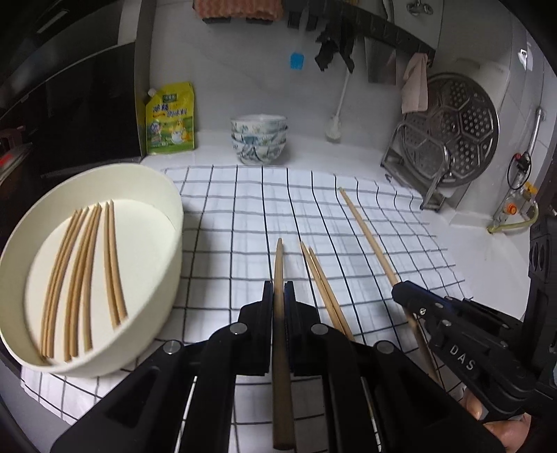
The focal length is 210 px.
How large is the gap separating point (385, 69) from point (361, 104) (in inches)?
5.07

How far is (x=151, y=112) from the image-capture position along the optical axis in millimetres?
386

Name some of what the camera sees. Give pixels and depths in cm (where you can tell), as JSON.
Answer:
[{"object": "cream bowl", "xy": [174, 223]}, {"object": "checked cloth", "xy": [223, 227], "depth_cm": 29.4}]

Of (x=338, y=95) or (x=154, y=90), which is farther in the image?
(x=338, y=95)

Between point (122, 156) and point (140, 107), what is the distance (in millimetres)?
130

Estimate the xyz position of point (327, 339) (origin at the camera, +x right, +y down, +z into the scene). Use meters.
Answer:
(0.018, 0.040, 0.072)

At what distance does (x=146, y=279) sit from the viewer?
190 mm

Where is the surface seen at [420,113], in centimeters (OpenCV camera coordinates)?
(37.9, -32.1, 40.7)

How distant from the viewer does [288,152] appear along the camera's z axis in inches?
20.63

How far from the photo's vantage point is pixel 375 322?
0.719 feet

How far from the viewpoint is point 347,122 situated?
499mm

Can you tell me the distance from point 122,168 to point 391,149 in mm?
666

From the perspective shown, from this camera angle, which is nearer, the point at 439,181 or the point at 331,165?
the point at 439,181

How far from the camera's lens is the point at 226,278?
0.24 meters

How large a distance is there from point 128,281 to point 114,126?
403mm

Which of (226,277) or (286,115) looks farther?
(286,115)

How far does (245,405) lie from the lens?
0.14m

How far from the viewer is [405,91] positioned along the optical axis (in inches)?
14.81
